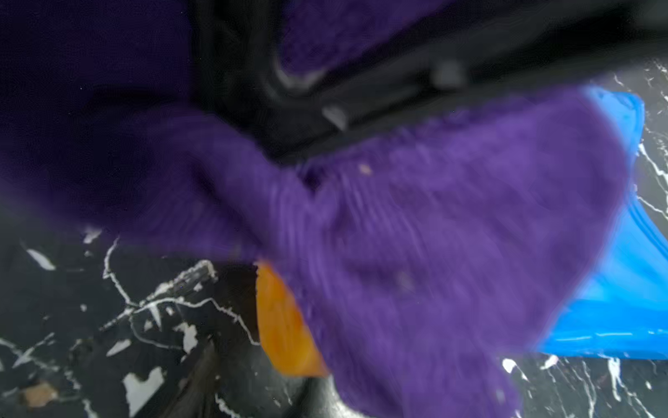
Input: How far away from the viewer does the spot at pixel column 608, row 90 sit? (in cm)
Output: 26.5cm
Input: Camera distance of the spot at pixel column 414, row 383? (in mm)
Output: 59mm
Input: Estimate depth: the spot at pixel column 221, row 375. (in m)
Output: 0.103m
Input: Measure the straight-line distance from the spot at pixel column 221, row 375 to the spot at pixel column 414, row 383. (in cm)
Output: 7.7cm
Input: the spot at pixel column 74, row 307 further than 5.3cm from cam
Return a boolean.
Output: True
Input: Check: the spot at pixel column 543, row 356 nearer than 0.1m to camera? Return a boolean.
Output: False
